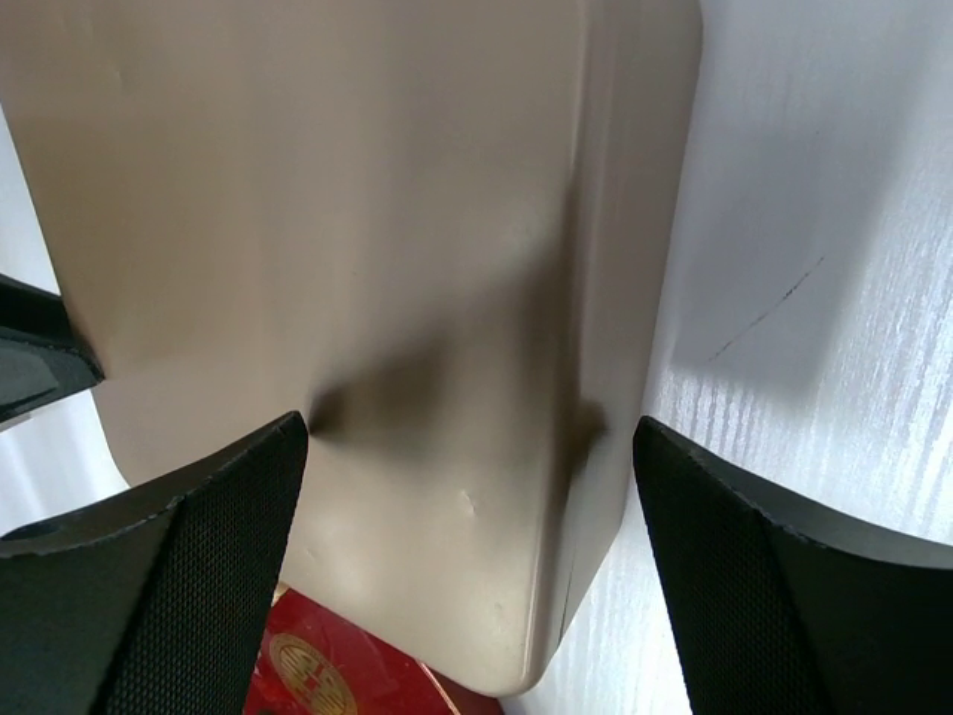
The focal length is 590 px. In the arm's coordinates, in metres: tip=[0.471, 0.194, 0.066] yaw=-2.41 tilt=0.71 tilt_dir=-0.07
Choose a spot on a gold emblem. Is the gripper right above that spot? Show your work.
Gold emblem: pixel (306, 671)
Going straight down, the gripper lands at: (467, 427)
Offset right in the picture ≈ -0.145 m
Offset up in the picture ≈ -0.233 m
Picture right, in the arm's axes = (cos(yaw), sin(yaw)) = (cos(-2.41), sin(-2.41)) = (-0.744, -0.668)
Picture up, in the arm's axes = (-sin(yaw), cos(yaw)) = (0.668, -0.744)
Move = offset right × picture right + offset up × picture up = -0.145 × (-0.744, -0.668) + (-0.233) × (0.668, -0.744) = (-0.048, 0.270) m
Target = tip + move = (0.471, 0.194) + (-0.048, 0.270) = (0.423, 0.464) m
Distance to move = √((-0.048)² + 0.270²) = 0.274 m
Lined up (within 0.02 m)? 0.274 ≥ 0.02, so no
